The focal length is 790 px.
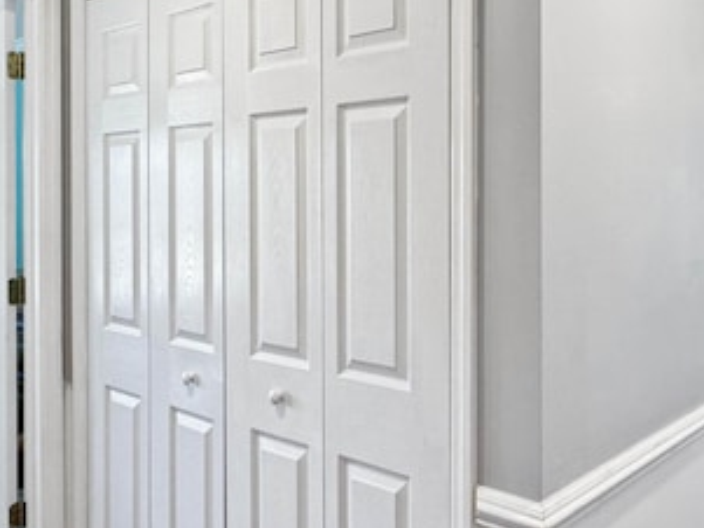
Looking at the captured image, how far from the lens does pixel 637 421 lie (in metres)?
1.59

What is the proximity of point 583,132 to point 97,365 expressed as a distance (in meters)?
1.76

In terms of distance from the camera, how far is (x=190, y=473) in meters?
2.19

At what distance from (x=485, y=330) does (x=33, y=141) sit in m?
1.79

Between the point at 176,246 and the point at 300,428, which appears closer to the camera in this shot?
the point at 300,428

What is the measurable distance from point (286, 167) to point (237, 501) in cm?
84

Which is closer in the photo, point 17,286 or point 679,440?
point 679,440

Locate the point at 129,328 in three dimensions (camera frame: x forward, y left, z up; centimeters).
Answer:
(246, 63, -19)

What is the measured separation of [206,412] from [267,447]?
0.27 m

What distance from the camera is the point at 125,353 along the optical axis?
97.2 inches

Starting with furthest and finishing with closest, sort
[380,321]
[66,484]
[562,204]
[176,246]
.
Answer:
1. [66,484]
2. [176,246]
3. [380,321]
4. [562,204]

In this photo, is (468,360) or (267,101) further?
(267,101)

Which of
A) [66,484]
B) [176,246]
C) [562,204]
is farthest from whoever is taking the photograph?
[66,484]

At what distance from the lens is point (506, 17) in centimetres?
139

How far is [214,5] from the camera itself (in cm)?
211

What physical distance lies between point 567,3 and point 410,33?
32 centimetres

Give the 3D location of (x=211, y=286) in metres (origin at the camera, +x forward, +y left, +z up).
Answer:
(2.12, 0.34, -0.06)

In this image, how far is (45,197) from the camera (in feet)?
8.76

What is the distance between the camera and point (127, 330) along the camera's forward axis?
2.46 m

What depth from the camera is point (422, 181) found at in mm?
1540

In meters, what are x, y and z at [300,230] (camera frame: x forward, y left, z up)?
(1.84, 0.11, 0.07)

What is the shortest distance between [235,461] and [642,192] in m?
1.18

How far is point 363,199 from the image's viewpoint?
5.49ft
